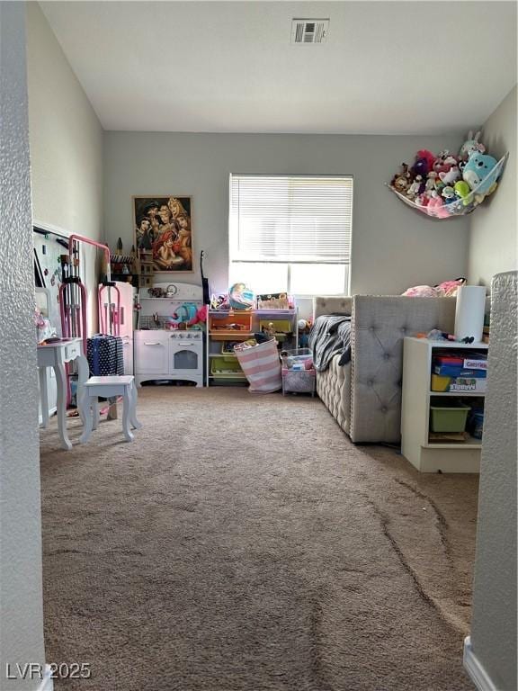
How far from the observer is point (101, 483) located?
2160mm

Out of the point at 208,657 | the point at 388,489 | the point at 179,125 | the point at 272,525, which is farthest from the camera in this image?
the point at 179,125

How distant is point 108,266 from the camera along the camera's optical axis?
14.8 ft

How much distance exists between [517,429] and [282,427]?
7.65ft

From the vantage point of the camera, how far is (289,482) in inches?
86.3

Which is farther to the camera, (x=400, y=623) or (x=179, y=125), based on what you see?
(x=179, y=125)

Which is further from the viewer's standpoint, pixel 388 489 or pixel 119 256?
pixel 119 256

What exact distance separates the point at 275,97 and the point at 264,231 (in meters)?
1.32

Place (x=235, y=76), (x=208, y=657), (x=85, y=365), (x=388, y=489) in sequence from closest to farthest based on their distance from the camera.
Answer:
(x=208, y=657), (x=388, y=489), (x=85, y=365), (x=235, y=76)

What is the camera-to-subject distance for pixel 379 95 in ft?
13.8

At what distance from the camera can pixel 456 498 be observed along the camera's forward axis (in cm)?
202

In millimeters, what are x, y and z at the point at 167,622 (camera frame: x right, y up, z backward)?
(-241, -730, -1214)

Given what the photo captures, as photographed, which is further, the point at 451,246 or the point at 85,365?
the point at 451,246

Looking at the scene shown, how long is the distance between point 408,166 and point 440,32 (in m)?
1.67

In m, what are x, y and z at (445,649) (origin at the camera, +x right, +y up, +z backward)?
(0.46, -0.75, -1.14)

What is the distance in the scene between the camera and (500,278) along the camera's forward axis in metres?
1.03

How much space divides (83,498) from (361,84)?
3.96 m

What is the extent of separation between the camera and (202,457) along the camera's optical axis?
254cm

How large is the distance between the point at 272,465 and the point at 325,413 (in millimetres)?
1263

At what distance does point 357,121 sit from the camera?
4.70m

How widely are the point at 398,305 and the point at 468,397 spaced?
626mm

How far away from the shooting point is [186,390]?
4.57 meters

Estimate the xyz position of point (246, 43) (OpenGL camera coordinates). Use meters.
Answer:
(-0.09, 2.30, -3.50)
